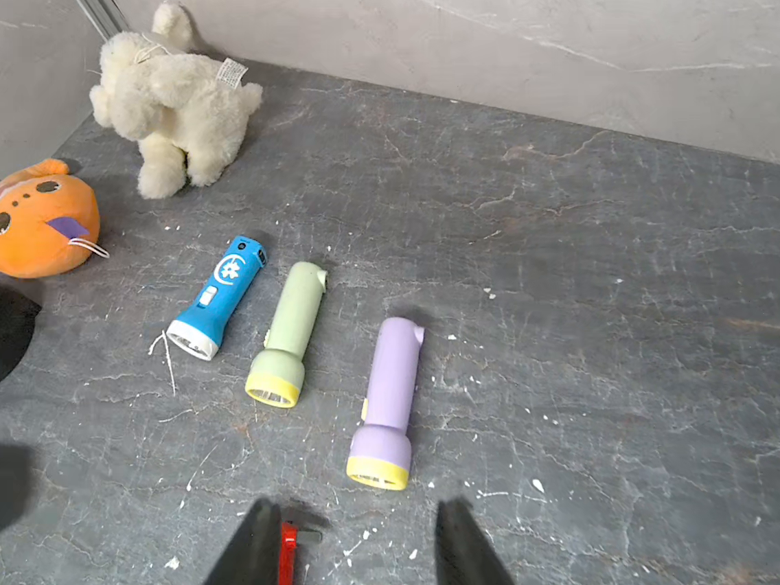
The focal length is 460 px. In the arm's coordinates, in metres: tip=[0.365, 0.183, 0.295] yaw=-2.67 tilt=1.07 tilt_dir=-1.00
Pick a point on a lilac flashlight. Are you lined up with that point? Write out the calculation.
Lilac flashlight: at (380, 448)
Going straight down, the gripper lands at: (435, 571)
Error right in the picture ≈ -0.033 m
Error up in the picture ≈ 0.068 m
Picture right, in the arm's axes = (cos(yaw), sin(yaw)) = (cos(-2.67), sin(-2.67)) = (-0.891, -0.454)
Picture up, in the arm's axes = (-sin(yaw), cos(yaw)) = (0.454, -0.891)
Move = error right · picture right + error up · picture up = -0.033 · (-0.891, -0.454) + 0.068 · (0.454, -0.891) = (0.060, -0.046) m
New position = tip + move = (0.365, 0.183) + (0.060, -0.046) = (0.425, 0.137) m
Distance to move = √(0.060² + (-0.046)²) = 0.076 m
Lined up (within 0.02 m)? 0.076 ≥ 0.02, so no
